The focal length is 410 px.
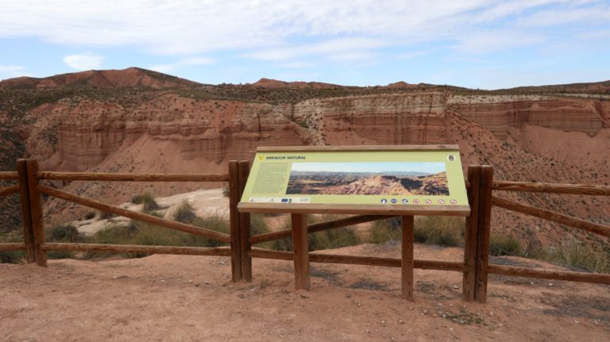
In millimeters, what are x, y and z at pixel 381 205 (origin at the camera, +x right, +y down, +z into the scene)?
(758, 338, 4074)

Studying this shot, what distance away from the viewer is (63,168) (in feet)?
96.7

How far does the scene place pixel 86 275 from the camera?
5762 millimetres

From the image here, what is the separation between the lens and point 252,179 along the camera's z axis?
15.1 ft

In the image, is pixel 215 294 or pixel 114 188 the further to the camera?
pixel 114 188

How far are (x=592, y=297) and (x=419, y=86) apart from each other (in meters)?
59.4

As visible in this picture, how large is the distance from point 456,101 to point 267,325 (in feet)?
110

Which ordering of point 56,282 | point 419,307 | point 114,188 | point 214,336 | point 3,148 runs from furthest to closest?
point 3,148
point 114,188
point 56,282
point 419,307
point 214,336

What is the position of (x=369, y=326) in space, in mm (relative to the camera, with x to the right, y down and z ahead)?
(638, 1535, 4062)

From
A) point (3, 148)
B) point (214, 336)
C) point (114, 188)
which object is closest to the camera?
point (214, 336)

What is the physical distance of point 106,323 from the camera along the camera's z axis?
13.4 ft

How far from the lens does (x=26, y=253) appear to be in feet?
19.8

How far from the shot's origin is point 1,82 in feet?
239

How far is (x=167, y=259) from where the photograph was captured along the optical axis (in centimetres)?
710

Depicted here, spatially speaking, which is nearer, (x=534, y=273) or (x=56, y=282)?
(x=534, y=273)

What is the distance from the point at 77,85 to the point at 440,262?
287ft

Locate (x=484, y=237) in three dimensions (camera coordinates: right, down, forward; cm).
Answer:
(200, 74, 457)

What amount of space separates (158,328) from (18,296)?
2.08 metres

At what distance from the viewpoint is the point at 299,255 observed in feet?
15.9

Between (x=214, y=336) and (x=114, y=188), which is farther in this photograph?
(x=114, y=188)

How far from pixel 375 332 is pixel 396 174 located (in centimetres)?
158

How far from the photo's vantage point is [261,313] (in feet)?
14.2

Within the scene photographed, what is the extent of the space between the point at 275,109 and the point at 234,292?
2089 centimetres
